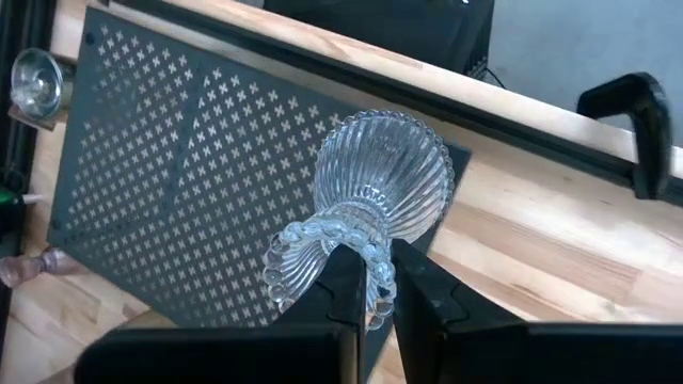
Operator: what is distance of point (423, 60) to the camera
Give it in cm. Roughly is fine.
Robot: about 61 cm
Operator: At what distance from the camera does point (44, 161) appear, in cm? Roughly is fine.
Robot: about 50 cm
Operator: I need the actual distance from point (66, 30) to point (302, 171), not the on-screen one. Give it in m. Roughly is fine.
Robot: about 0.45 m
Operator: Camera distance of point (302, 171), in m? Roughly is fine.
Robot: about 0.23 m
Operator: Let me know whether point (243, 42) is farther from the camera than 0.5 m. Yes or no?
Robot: no
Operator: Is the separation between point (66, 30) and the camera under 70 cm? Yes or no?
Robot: yes
